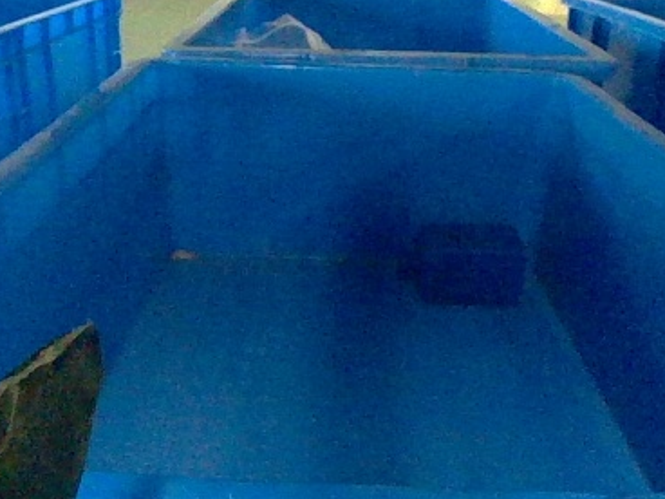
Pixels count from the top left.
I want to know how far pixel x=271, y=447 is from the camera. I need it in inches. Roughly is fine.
16 inches
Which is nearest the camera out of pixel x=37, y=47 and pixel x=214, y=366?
pixel x=214, y=366
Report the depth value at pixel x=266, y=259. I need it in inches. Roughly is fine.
22 inches
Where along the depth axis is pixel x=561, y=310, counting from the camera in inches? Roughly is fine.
20 inches
